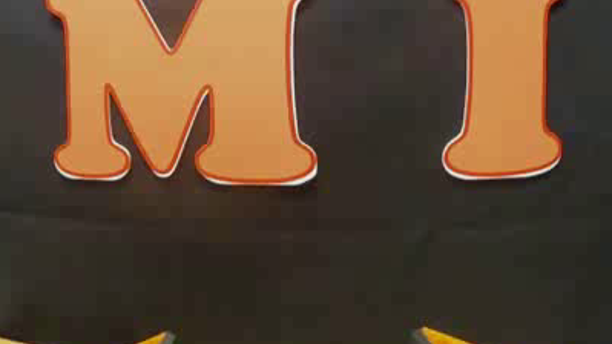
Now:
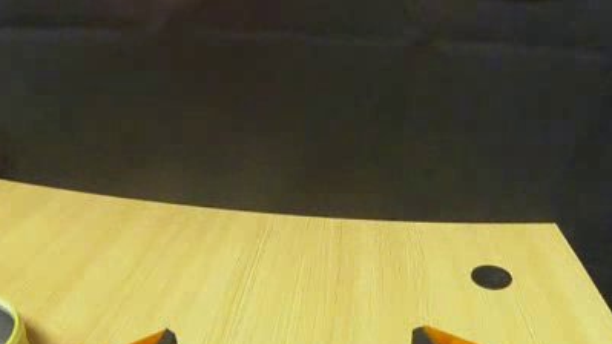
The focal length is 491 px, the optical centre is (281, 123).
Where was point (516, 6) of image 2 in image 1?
[515, 190]
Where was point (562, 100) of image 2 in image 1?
[560, 262]
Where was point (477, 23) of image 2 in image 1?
[481, 209]
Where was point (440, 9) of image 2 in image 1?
[447, 201]
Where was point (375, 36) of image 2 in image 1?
[388, 228]
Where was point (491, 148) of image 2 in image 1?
[498, 312]
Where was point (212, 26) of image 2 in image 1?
[238, 224]
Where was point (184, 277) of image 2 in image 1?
out of view
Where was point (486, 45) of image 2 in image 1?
[489, 225]
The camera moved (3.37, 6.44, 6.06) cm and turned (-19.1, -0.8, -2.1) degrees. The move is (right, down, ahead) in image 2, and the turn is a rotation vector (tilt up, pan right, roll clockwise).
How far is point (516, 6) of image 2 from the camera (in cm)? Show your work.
Match in image 1: (515, 190)
Lens distortion: too large to triangulate
Depth by eye ~ 50.8 cm
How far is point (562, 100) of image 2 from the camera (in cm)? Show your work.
Match in image 1: (560, 262)
Lens distortion: too large to triangulate
Depth by eye ~ 55.5 cm
